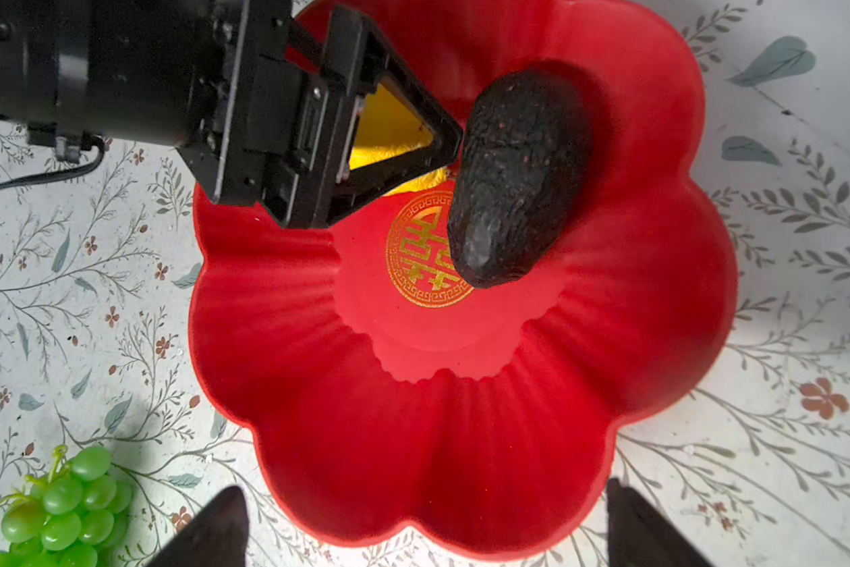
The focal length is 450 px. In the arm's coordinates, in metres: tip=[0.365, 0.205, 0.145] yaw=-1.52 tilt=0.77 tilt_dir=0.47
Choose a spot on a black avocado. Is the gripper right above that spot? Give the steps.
Black avocado: at (527, 147)
Spot straight below the gripper: (519, 436)
Error right in the picture ≈ 0.014 m
Error up in the picture ≈ 0.107 m
Picture right, in the arm's axes = (cos(yaw), sin(yaw)) = (cos(-1.52), sin(-1.52)) = (0.051, -0.999)
Picture up, in the arm's axes = (-sin(yaw), cos(yaw)) = (0.999, 0.051)
Move = error right × picture right + error up × picture up = 0.014 × (0.051, -0.999) + 0.107 × (0.999, 0.051) = (0.108, -0.009) m
Target = tip + move = (0.365, 0.205) + (0.108, -0.009) = (0.473, 0.196) m
Length of the move = √(0.108² + (-0.009)²) = 0.108 m
Lined up (within 0.02 m)? 0.108 ≥ 0.02, so no
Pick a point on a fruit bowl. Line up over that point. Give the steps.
Fruit bowl: at (433, 403)
Spot straight below the gripper: (519, 436)
Error right in the picture ≈ -0.044 m
Error up in the picture ≈ 0.011 m
Picture right, in the arm's axes = (cos(yaw), sin(yaw)) = (cos(-1.52), sin(-1.52)) = (0.051, -0.999)
Picture up, in the arm's axes = (-sin(yaw), cos(yaw)) = (0.999, 0.051)
Move = error right × picture right + error up × picture up = -0.044 × (0.051, -0.999) + 0.011 × (0.999, 0.051) = (0.009, 0.045) m
Target = tip + move = (0.365, 0.205) + (0.009, 0.045) = (0.374, 0.250) m
Length of the move = √(0.009² + 0.045²) = 0.046 m
Already lined up (within 0.02 m)? 0.046 ≥ 0.02, so no
